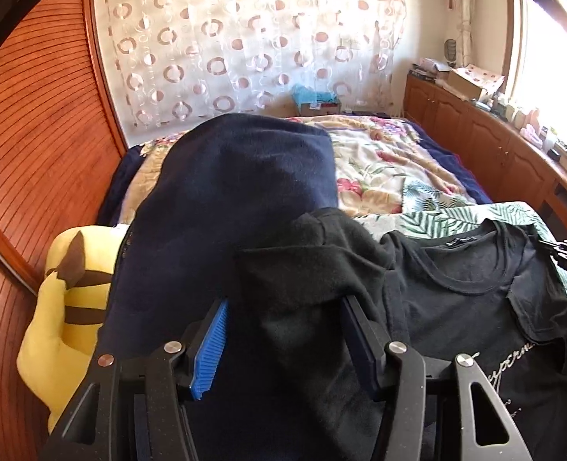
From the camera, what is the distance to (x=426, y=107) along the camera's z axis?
1513 millimetres

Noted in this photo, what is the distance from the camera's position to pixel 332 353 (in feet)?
0.34

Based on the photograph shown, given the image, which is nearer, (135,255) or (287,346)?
(287,346)

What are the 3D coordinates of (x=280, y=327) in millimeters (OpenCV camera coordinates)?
(-2, 46, 108)

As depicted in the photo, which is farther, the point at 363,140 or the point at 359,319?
the point at 363,140

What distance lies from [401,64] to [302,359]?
2.23 metres

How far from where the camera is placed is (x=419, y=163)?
89.2 centimetres

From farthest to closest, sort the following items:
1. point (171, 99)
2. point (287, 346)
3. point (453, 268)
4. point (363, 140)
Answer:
1. point (171, 99)
2. point (363, 140)
3. point (453, 268)
4. point (287, 346)

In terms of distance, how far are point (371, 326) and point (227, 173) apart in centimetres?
12.6

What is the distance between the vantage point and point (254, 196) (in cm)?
14.8

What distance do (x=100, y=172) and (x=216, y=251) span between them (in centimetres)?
80.3

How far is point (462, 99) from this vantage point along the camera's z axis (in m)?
1.13

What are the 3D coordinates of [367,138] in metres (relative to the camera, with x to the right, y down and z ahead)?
(0.385, -0.430, 1.016)

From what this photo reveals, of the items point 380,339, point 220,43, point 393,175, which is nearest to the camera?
point 380,339

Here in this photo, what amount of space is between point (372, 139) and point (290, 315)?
1103 millimetres

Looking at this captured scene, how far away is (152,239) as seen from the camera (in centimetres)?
14.8

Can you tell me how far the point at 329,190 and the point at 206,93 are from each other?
1.77m

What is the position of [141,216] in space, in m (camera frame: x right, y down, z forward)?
(-0.105, -0.012, 0.157)

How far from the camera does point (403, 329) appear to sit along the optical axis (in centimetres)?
15.9

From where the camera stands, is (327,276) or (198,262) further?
(198,262)

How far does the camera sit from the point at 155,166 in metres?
0.79

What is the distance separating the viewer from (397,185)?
0.77m

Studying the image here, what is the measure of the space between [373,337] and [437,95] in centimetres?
200.9
